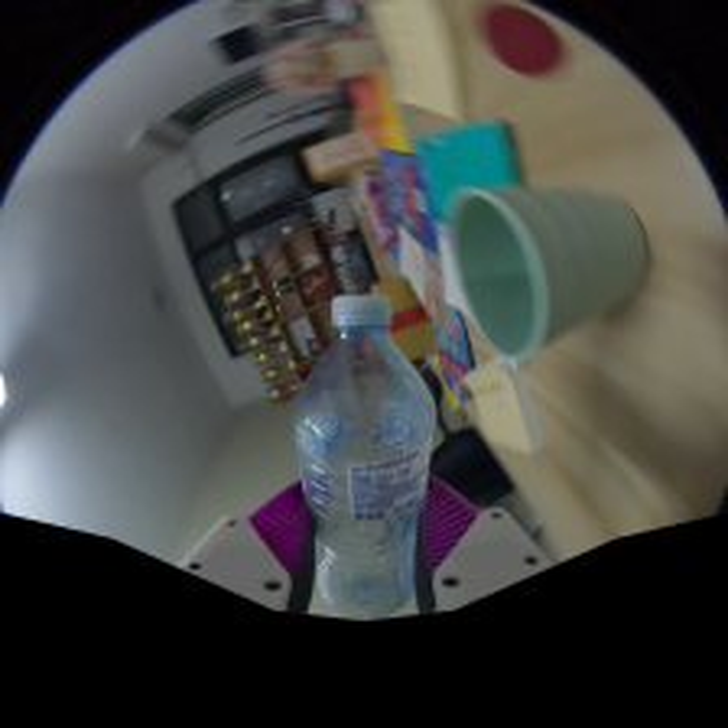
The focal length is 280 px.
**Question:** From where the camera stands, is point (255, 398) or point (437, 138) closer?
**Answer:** Looks like point (437, 138).

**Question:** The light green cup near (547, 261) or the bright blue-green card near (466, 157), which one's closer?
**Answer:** The light green cup is nearer the lens.

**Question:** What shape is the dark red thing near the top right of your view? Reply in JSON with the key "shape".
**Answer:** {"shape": "round"}

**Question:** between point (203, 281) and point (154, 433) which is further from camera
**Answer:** Point (203, 281) is further away.

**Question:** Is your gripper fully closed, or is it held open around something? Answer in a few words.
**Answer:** Held open around a bottle

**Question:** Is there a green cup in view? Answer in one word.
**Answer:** Yes

